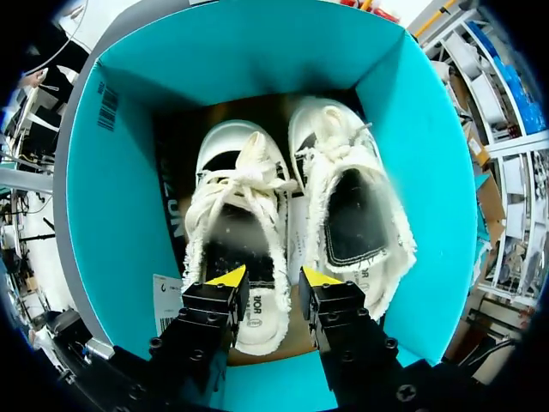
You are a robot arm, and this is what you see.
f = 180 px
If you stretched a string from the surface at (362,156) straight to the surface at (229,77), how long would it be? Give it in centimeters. 15.4 cm
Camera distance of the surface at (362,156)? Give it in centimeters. 12.3 cm
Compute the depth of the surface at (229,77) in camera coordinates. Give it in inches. 6.1 in
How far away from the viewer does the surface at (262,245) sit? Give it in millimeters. 136 mm
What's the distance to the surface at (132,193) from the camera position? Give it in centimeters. 11.6 cm
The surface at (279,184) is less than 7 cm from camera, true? no
